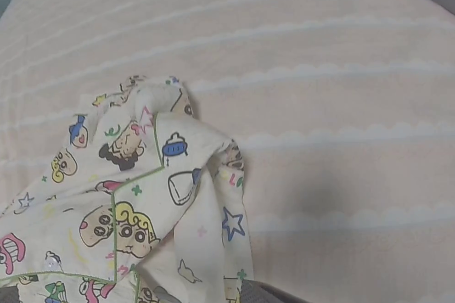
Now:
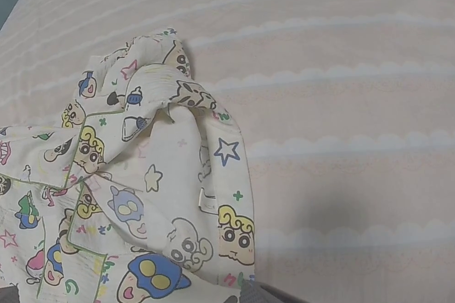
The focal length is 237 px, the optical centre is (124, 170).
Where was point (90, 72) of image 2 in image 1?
[81, 117]
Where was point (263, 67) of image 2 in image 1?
[270, 124]
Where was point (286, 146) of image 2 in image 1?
[289, 221]
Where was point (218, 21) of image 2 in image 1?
[221, 62]
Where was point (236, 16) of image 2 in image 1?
[241, 57]
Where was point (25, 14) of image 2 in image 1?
[13, 27]
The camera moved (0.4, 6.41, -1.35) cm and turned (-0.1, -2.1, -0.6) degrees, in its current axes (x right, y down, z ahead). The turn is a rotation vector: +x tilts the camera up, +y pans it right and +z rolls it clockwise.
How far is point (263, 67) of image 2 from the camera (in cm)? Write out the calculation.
Match in image 1: (270, 124)
Lens distortion: too large to triangulate
Depth ≈ 21.3 cm
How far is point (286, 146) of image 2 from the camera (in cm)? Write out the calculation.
Match in image 1: (289, 221)
Lens distortion: too large to triangulate
Depth ≈ 17.9 cm
